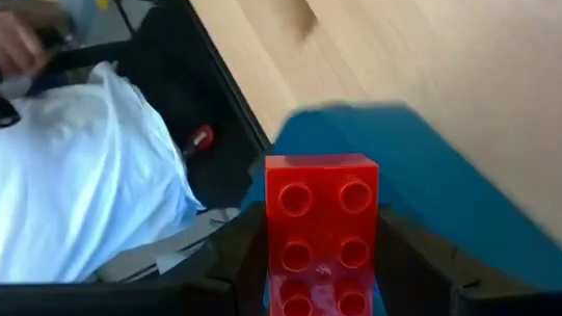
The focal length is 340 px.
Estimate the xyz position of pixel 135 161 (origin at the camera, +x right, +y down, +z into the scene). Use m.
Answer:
(-0.268, 0.007, 0.628)

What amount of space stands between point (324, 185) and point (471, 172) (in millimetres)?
95

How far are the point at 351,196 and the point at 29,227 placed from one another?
0.605 m

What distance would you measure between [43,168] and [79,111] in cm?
11.5

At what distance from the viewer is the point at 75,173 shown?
0.568 metres

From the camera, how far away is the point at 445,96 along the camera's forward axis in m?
0.156

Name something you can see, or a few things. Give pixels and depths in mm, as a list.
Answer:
- white shirt (74, 187): 569 mm
- red two-by-four brick (322, 232): 95 mm
- blue tray (426, 196): 117 mm

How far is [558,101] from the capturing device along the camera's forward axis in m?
0.126

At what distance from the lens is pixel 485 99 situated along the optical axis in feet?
0.472

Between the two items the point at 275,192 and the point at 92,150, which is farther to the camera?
the point at 92,150

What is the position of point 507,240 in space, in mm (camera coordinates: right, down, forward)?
(85, 31, 123)

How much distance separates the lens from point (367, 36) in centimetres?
17.6

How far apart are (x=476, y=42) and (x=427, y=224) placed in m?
0.086

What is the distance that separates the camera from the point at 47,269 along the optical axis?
0.554 meters

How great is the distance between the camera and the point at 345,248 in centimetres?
9.5

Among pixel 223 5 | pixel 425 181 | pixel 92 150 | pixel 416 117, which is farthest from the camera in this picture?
pixel 92 150

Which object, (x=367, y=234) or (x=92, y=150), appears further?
(x=92, y=150)

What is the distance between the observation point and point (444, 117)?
159mm
